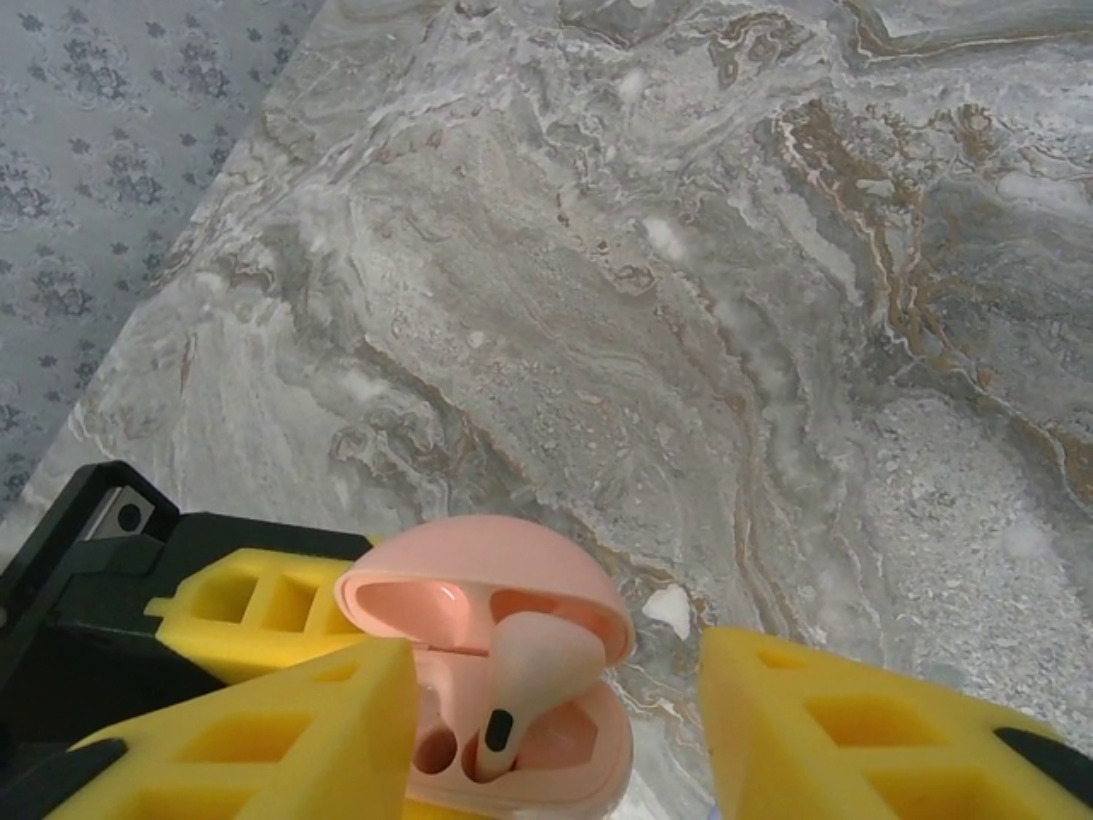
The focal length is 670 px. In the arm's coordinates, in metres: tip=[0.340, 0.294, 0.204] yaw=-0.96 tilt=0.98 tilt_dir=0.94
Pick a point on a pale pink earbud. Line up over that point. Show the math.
Pale pink earbud: pixel (518, 680)
Going straight down, the gripper lands at: (571, 665)
Gap right in the picture ~ -0.007 m
Gap up in the picture ~ -0.003 m
Picture right, in the arm's axes = (cos(yaw), sin(yaw)) = (cos(-0.96), sin(-0.96)) = (0.574, -0.819)
Picture up, in the arm's axes = (-sin(yaw), cos(yaw)) = (0.819, 0.574)
Move = gap right * picture right + gap up * picture up = -0.007 * (0.574, -0.819) + (-0.003) * (0.819, 0.574) = (-0.006, 0.004) m
Goal = tip + move = (0.340, 0.294) + (-0.006, 0.004) = (0.334, 0.298) m
Length of the move = sqrt((-0.006)**2 + 0.004**2) = 0.007 m
Lined up already (within 0.02 m)? 0.007 < 0.02, so yes
